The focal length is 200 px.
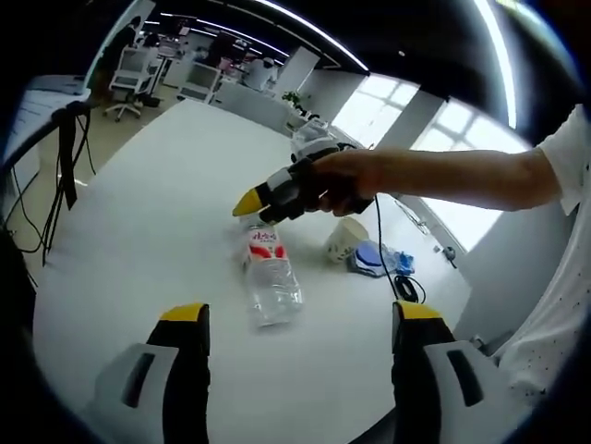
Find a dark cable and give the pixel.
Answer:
[404, 287]

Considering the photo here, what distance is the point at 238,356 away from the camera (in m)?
0.159

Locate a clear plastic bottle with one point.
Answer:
[268,277]

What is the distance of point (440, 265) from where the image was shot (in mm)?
1002

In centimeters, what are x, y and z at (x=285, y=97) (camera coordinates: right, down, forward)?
(-28.3, -229.8, 314.2)

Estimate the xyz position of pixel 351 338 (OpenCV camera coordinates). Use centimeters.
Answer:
(7.9, 18.4, 25.6)

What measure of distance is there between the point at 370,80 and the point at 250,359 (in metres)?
5.184

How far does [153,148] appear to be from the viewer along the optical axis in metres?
0.316

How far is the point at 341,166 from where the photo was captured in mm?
251

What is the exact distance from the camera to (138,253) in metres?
0.170

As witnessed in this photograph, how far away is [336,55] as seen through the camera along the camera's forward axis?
3.799 m

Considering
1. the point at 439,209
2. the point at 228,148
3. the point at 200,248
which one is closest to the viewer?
the point at 200,248

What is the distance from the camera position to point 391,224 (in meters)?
0.914

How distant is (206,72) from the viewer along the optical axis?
168.8cm

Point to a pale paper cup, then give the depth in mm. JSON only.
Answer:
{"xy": [345, 239], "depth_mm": 349}

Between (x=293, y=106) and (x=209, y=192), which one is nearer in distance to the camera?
(x=209, y=192)

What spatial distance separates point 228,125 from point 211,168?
0.403 metres

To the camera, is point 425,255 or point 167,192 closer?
point 167,192

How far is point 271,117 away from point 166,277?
3.675ft

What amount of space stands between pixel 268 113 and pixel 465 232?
253.2cm
